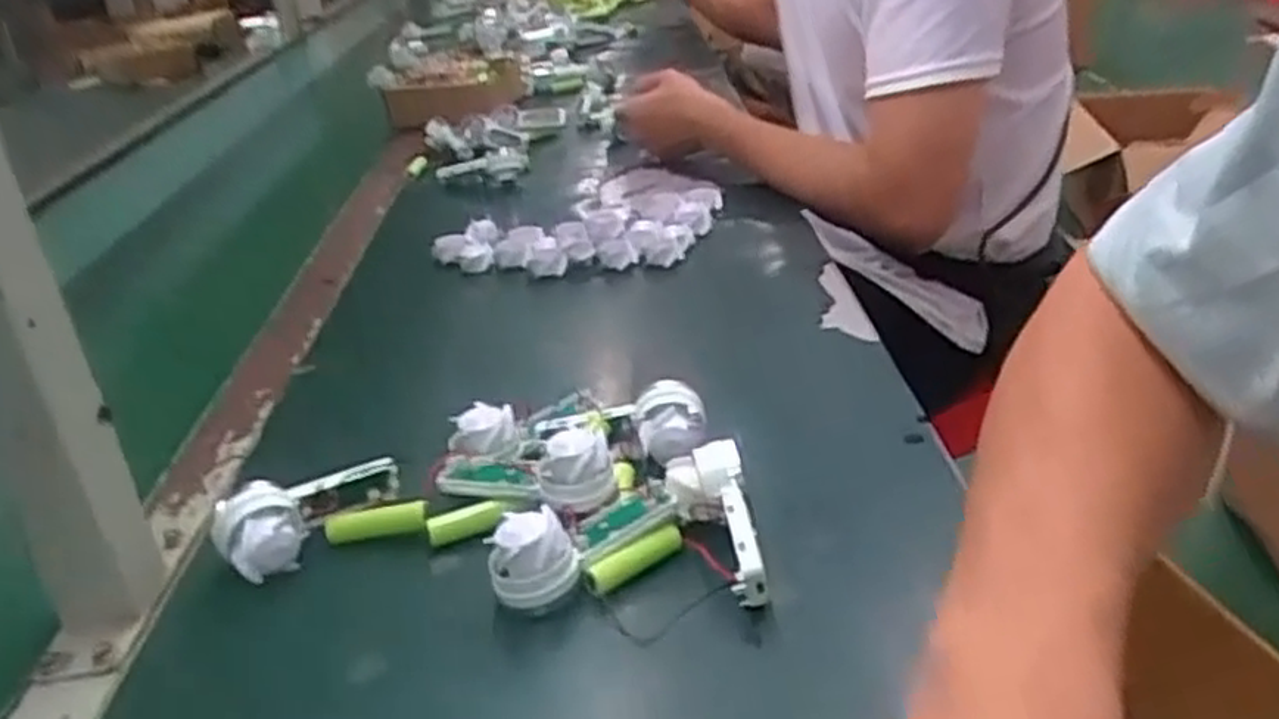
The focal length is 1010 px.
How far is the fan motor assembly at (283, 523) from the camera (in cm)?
51.1
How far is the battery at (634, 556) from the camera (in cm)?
48.0
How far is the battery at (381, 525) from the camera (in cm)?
51.9
